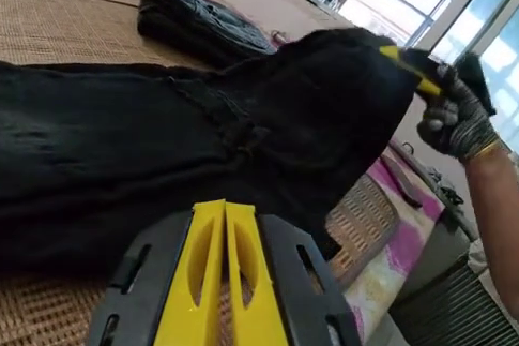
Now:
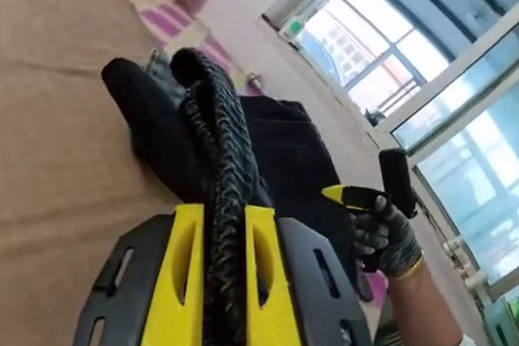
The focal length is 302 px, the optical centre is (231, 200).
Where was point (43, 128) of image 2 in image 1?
[67, 13]
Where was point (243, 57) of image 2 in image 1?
[265, 20]
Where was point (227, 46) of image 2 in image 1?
[249, 14]
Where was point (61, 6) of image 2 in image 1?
out of view
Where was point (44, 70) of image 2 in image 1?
out of view
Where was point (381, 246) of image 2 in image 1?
moved
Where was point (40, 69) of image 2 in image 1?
out of view
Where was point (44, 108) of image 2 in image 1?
[69, 7]
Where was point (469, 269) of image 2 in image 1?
out of view
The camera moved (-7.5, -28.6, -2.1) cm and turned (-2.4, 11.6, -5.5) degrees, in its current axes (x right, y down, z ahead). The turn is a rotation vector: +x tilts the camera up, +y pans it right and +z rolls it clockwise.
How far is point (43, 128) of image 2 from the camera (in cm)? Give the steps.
Match in image 1: (67, 13)
Lens distortion: too large to triangulate
Depth ≈ 38.5 cm
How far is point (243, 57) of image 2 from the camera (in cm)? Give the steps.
Match in image 1: (265, 20)
Lens distortion: too large to triangulate
Depth ≈ 146.2 cm
